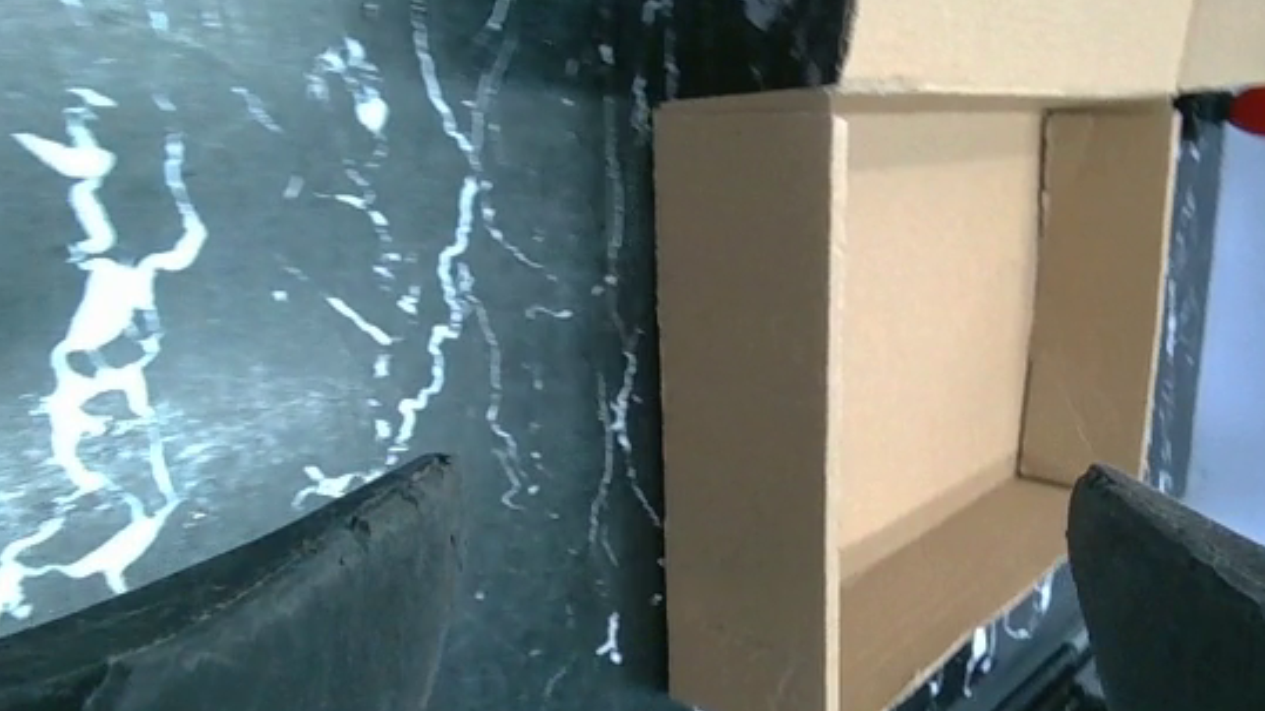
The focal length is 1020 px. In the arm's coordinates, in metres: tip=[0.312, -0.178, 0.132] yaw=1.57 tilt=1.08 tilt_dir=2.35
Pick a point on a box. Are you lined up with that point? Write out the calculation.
Box: at (911, 217)
Spot straight below the gripper: (335, 372)
Error right in the picture ≈ 0.234 m
Error up in the picture ≈ 0.020 m
Picture right, in the arm's axes = (cos(yaw), sin(yaw)) = (cos(1.57), sin(1.57)) = (0.001, 1.000)
Picture up, in the arm's axes = (-sin(yaw), cos(yaw)) = (-1.000, 0.001)
Move = error right · picture right + error up · picture up = 0.234 · (0.001, 1.000) + 0.020 · (-1.000, 0.001) = (-0.020, 0.234) m
Target = tip + move = (0.312, -0.178) + (-0.020, 0.234) = (0.292, 0.056) m
Distance to move = √((-0.020)² + 0.234²) = 0.235 m
Lined up (within 0.02 m)? 0.235 ≥ 0.02, so no
